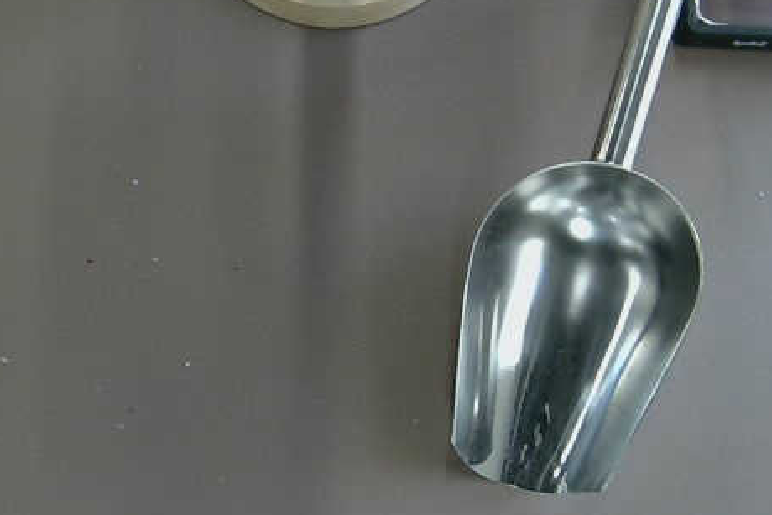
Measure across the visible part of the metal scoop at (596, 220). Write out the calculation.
Physical size: about 8.4 cm
Edge pixels: (507, 191), (700, 255)
Size in the image = sqrt((700 - 507)^2 + (255 - 191)^2) = 203 px
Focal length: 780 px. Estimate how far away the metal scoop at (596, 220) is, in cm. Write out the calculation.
Depth = focal length * physical size / size in the image = 780 * 8.4 / 203 = 32.3 cm
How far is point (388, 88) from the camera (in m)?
0.381
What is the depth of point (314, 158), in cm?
37.7
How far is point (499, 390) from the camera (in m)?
0.341
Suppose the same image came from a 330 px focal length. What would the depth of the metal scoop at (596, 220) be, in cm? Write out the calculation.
Depth = focal length * physical size / size in the image = 330 * 8.4 / 203 = 13.7 cm
